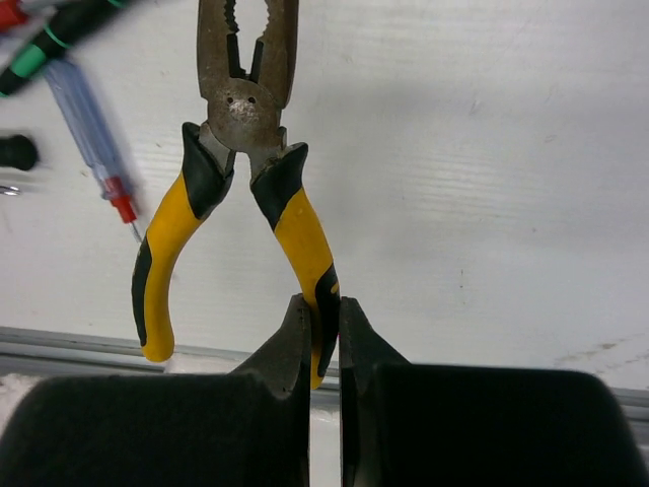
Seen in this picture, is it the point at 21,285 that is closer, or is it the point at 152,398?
the point at 152,398

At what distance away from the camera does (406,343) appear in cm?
24.5

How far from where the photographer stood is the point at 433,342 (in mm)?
243

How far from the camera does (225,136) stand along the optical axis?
0.10m

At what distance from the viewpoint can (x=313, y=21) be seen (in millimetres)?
180

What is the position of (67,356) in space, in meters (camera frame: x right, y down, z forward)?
(-0.185, 0.078, 0.279)

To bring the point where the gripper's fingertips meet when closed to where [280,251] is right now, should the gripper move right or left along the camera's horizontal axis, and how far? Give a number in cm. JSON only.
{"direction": "left", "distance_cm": 2.6}

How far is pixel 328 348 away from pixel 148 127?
0.15 meters

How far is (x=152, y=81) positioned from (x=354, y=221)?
12.4 cm

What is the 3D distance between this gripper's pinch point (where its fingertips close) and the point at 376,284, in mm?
87

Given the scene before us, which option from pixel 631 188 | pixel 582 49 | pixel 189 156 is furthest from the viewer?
pixel 631 188

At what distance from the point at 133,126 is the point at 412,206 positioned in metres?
0.15

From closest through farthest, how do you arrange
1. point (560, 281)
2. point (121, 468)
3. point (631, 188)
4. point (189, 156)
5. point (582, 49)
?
point (121, 468), point (189, 156), point (582, 49), point (631, 188), point (560, 281)

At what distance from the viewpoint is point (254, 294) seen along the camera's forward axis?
0.792 feet

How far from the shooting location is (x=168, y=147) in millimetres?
210

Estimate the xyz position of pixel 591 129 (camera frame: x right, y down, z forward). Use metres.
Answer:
(0.124, -0.055, 0.186)

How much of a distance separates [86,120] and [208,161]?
5.48 inches

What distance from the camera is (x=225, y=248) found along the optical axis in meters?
0.23

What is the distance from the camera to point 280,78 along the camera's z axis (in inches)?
3.87

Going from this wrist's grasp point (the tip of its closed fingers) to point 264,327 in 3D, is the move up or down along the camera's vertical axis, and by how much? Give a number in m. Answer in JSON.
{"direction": "down", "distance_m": 0.028}

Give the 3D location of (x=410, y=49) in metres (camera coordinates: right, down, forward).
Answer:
(0.037, -0.090, 0.180)

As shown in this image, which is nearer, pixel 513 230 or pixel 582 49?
pixel 582 49

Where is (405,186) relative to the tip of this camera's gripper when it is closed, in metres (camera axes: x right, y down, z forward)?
(0.041, -0.054, 0.057)

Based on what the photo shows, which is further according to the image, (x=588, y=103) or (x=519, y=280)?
(x=519, y=280)

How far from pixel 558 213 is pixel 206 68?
18.4 centimetres

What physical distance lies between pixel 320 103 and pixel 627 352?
226mm

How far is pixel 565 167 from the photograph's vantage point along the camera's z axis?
194 mm
